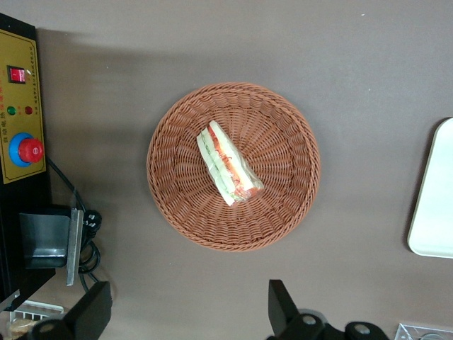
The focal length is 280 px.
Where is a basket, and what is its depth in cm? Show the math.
Location: (284, 205)
Endpoints: (146, 167), (320, 167)
Span in the image = 320 - 146 = 174 px
Physical span ≈ 29.3 cm
Distance = focal length × physical span / span in the image = 280 × 29.3 / 174 = 47.1 cm
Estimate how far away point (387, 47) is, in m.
0.461
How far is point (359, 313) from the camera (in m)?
0.568
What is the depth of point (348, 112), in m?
0.487
